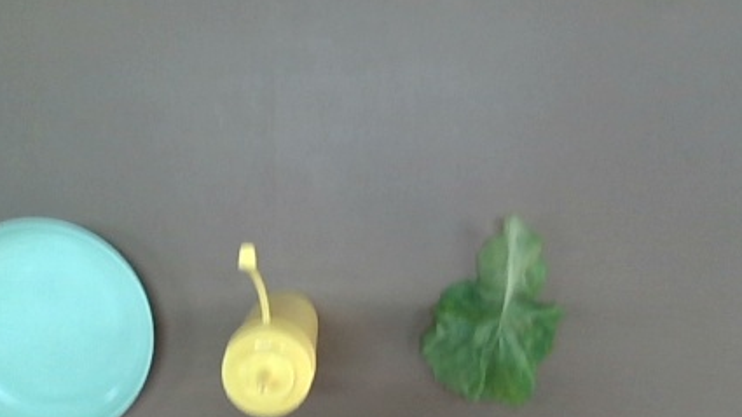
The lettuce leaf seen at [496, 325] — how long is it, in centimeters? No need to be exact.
16

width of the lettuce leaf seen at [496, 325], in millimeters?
107

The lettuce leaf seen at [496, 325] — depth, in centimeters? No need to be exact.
60

